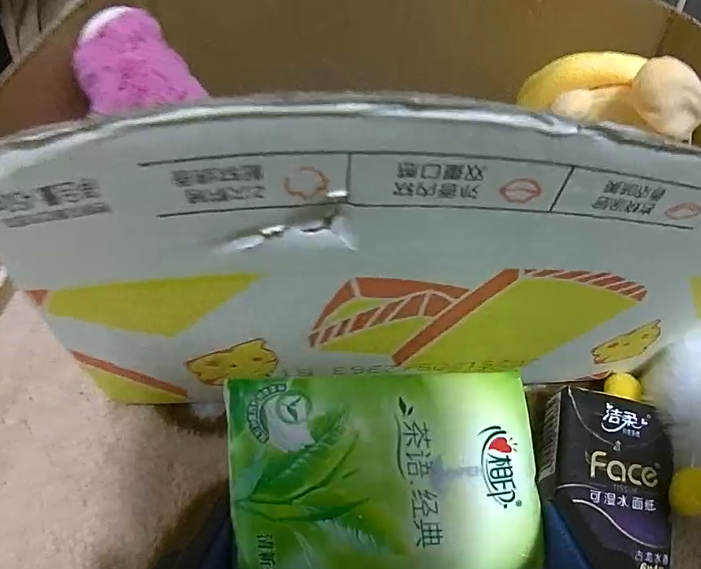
Input: I'd like the distance from the camera to the yellow plush located at 613,87. Answer in centimetres. Round it. Tell me briefly.
Output: Looking through the camera, the yellow plush located at 613,87 is about 15 cm away.
Input: From the camera, how far is the pink plush located at 128,67, in centimetres? Round it. Tell me briefly.
Output: The estimated depth of the pink plush located at 128,67 from the camera is 12 cm.
Input: distance from camera to the green tissue pack located at 381,484, in centimetres? Round it. Tell me briefly.
Output: The depth of the green tissue pack located at 381,484 is 10 cm.
Input: distance camera the cardboard box located at 401,232
Answer in centimetres. Round it. Tell me briefly.
Output: In camera coordinates, the cardboard box located at 401,232 has a depth of 10 cm.
